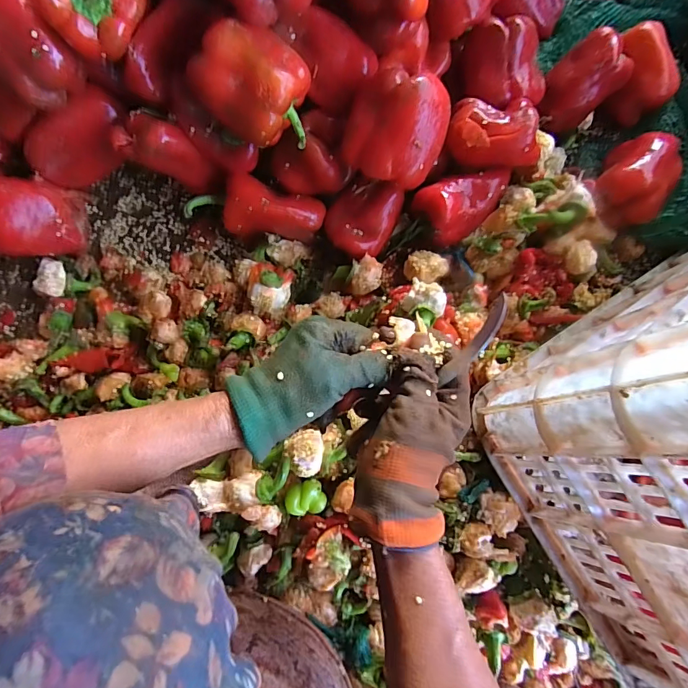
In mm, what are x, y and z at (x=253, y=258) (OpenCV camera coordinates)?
(-103, -98, 479)

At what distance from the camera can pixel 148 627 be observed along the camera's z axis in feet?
0.391

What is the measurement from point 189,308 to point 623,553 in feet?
1.503

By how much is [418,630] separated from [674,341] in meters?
0.232

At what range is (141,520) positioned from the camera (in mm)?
151

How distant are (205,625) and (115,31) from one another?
1.381ft

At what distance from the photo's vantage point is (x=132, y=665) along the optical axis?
0.363ft

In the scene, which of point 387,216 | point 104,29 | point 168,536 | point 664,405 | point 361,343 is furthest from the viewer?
point 387,216

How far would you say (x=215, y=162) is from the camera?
42.8 centimetres

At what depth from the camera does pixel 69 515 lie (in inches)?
5.59

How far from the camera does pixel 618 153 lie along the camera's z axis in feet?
1.576

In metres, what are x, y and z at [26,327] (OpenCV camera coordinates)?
(-0.363, -0.019, 0.477)

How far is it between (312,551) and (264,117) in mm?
396

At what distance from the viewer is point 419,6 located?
1.102ft

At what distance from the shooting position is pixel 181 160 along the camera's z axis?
1.377 ft

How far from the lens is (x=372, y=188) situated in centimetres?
45.6

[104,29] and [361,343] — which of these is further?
[104,29]

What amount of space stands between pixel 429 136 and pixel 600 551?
0.385 m

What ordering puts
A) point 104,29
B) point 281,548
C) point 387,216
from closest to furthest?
1. point 104,29
2. point 281,548
3. point 387,216

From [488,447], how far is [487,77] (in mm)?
366

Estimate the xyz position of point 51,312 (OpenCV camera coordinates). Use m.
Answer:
(-0.317, -0.034, 0.453)

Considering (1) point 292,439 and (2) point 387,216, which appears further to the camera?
(2) point 387,216
